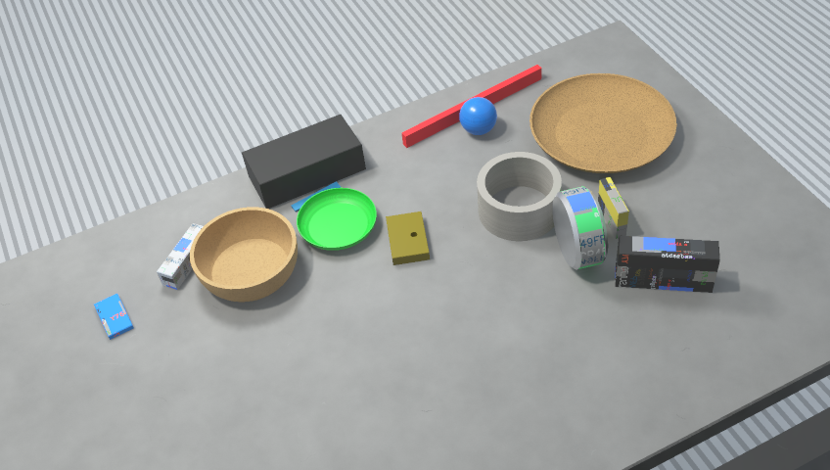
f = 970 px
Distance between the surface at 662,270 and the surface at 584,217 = 4 in
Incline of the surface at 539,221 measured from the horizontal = 90 deg
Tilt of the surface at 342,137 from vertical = 90 deg
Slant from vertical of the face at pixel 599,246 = 18 deg
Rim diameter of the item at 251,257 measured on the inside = 4 in
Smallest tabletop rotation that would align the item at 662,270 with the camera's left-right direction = 8 deg
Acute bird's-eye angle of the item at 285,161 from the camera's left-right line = 26 deg
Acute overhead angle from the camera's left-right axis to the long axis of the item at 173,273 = 67 deg
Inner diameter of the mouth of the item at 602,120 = 7 in
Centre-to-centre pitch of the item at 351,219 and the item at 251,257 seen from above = 4 in
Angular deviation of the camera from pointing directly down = 41 deg
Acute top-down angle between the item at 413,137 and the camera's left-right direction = 33 deg
